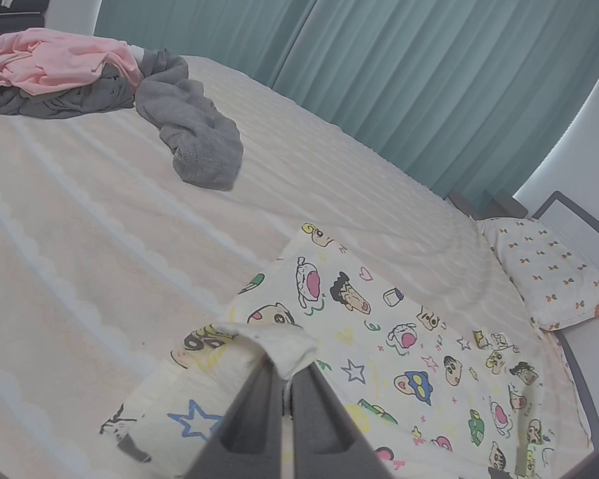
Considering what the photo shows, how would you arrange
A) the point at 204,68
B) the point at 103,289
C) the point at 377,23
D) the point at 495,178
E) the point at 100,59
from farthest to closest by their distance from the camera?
the point at 495,178 → the point at 377,23 → the point at 204,68 → the point at 100,59 → the point at 103,289

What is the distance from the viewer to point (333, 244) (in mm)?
335

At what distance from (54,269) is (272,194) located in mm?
305

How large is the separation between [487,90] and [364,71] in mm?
737

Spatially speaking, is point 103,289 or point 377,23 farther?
point 377,23

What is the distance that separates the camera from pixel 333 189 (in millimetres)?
530

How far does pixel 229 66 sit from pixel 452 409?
1.764m

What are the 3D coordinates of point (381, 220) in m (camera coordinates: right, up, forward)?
(0.179, 0.041, 0.540)

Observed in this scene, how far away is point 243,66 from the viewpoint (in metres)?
1.300

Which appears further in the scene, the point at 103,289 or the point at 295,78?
the point at 295,78

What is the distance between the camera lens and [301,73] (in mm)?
1276

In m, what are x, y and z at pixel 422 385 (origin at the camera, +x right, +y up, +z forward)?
(0.140, -0.166, 0.250)

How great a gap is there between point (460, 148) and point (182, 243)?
5.389 ft

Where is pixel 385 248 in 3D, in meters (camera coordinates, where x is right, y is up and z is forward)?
(0.152, -0.017, 0.436)

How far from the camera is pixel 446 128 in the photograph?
1.287m

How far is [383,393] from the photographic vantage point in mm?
221

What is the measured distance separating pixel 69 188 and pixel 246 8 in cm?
156.4

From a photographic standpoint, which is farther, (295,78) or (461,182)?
(461,182)

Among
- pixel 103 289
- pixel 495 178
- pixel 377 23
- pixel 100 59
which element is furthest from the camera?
pixel 495 178

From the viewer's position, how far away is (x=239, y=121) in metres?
0.566

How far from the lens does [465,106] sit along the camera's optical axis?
1.188 m

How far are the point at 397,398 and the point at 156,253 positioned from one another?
27.6cm

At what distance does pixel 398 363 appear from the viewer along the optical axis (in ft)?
0.854
